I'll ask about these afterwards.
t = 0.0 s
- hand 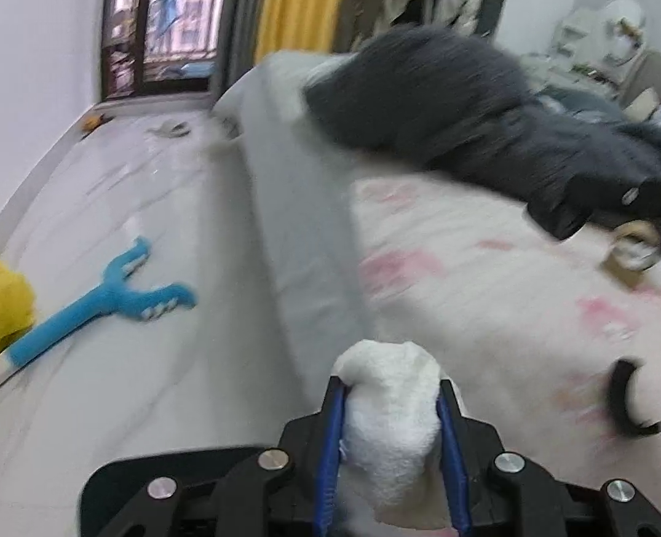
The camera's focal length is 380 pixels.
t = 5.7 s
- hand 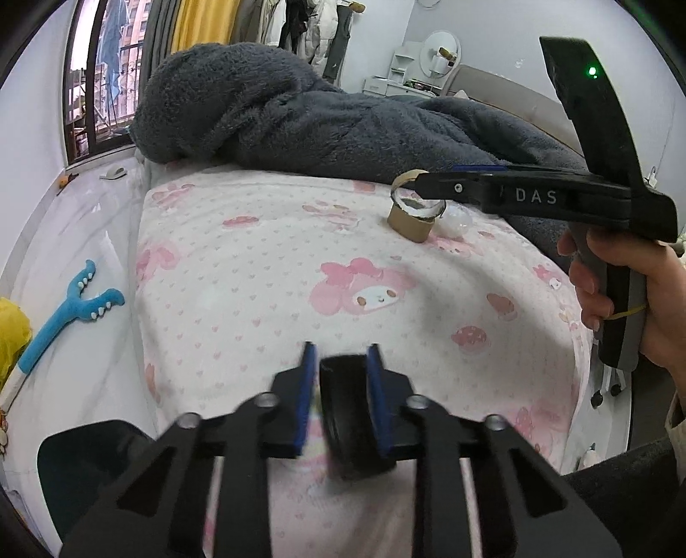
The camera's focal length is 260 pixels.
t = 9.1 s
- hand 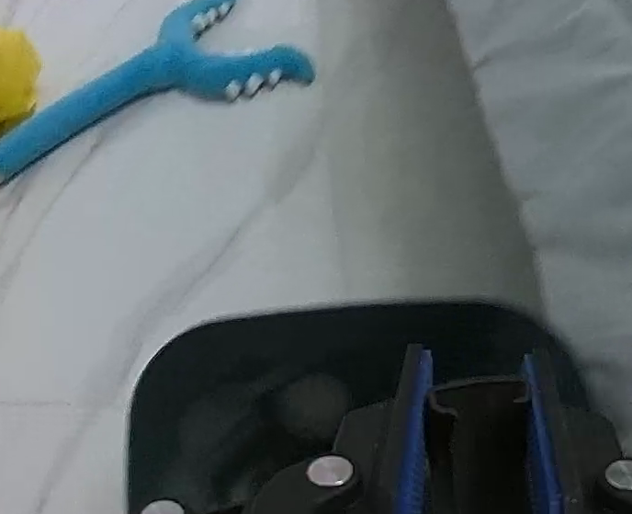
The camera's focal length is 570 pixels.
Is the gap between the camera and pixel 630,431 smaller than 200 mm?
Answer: no
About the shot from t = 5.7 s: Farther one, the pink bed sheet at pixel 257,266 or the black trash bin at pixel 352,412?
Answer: For the pink bed sheet at pixel 257,266 versus the black trash bin at pixel 352,412, the deeper object is the pink bed sheet.
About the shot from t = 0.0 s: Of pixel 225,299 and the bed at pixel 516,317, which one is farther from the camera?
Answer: Between the bed at pixel 516,317 and pixel 225,299, the one lying at greater depth is pixel 225,299.
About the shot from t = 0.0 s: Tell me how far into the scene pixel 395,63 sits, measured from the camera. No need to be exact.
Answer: Along the camera's viewing axis, pixel 395,63 is 311 mm out.
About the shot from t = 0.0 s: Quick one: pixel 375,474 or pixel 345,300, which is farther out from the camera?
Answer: Given pixel 345,300 and pixel 375,474, the farther one from the lens is pixel 345,300.
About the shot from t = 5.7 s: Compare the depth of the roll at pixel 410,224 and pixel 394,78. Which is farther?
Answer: Ranking the roll at pixel 410,224 and pixel 394,78 by depth, the farther comes out as pixel 394,78.
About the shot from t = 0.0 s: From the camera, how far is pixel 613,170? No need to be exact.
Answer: Along the camera's viewing axis, pixel 613,170 is 354 mm out.
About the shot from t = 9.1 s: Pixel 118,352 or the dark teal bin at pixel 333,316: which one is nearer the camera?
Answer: Of pixel 118,352 and the dark teal bin at pixel 333,316, the camera is closer to the dark teal bin at pixel 333,316.
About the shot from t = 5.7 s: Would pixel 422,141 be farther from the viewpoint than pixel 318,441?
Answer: yes
